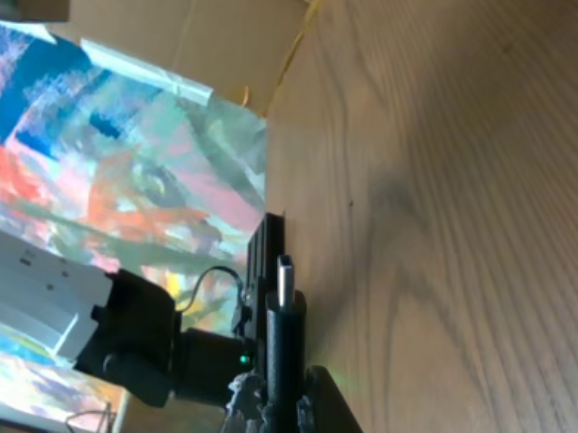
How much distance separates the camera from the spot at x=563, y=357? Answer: 179 millimetres
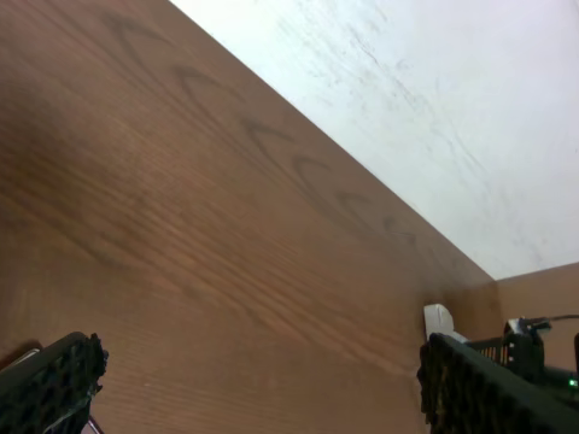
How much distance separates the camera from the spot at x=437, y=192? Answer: 787 millimetres
